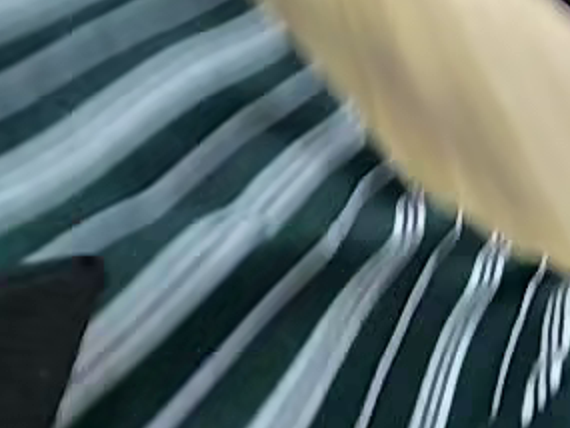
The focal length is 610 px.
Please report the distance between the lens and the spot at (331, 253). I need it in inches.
9.5 inches.
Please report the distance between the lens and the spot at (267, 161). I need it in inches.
10.0 inches.
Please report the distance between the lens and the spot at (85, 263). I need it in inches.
3.8 inches.
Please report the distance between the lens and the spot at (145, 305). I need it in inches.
7.5 inches.
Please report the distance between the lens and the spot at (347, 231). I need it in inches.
10.0 inches.
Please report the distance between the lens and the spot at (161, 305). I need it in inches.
7.6 inches.
